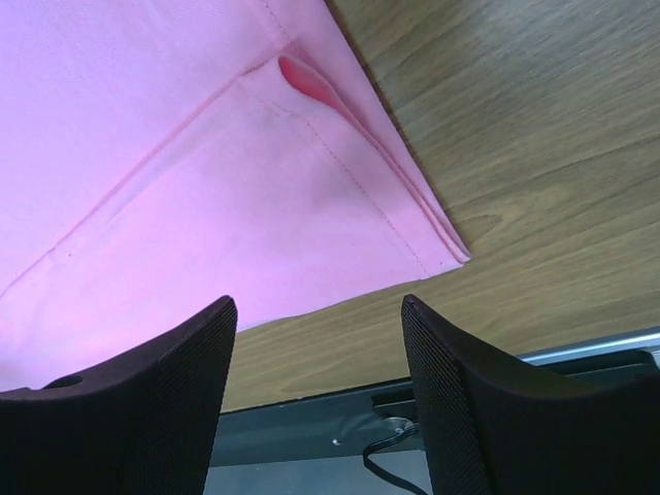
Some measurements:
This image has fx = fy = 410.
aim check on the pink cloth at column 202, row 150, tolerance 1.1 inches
Nope.

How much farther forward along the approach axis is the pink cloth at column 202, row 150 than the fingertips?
69 millimetres from the fingertips.

